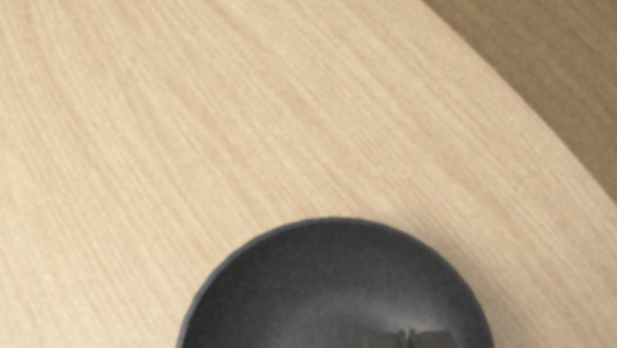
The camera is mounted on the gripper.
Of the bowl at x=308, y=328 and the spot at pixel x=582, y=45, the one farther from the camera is the spot at pixel x=582, y=45.
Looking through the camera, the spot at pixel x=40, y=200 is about 27.7 centimetres away.
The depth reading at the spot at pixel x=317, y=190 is 29.3 centimetres.
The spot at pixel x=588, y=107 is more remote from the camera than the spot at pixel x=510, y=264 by 122.9 centimetres.
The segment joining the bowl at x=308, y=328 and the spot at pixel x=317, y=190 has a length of 8.6 centimetres.
